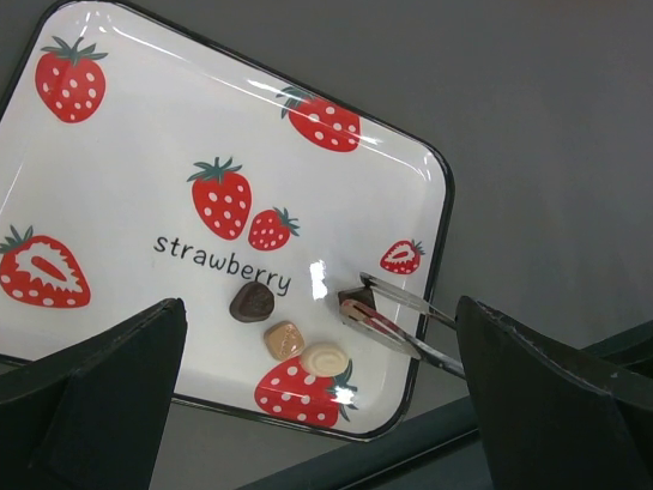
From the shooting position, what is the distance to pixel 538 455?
0.093m

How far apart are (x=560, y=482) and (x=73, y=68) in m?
0.375

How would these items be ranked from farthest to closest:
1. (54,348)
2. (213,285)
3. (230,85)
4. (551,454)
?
1. (230,85)
2. (213,285)
3. (54,348)
4. (551,454)

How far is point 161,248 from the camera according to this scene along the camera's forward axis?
0.341 metres

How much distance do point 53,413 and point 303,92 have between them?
0.355 metres

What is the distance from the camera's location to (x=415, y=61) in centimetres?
45.3

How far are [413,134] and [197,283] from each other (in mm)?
241

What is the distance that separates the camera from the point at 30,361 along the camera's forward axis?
0.294 metres

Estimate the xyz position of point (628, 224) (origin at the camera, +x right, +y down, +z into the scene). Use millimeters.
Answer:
(346, -23, 540)

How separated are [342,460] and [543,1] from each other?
0.533 metres

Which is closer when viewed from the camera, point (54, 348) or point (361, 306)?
point (54, 348)

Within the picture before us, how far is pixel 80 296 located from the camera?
0.316 m

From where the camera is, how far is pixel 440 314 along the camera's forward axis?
42.2 centimetres

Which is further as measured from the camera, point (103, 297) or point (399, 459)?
point (399, 459)

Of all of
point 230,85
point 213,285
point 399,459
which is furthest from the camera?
point 399,459

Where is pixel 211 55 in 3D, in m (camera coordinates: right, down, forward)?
(-0.091, -0.150, 0.368)

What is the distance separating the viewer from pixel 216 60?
36.9cm

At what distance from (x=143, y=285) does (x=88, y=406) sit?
25.9 centimetres

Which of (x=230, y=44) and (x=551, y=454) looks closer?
(x=551, y=454)

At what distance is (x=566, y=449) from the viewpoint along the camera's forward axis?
8.3 centimetres

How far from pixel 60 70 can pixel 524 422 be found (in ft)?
1.194

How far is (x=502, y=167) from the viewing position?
47.8cm

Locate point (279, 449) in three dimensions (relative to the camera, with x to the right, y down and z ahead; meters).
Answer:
(-0.036, 0.158, 0.358)
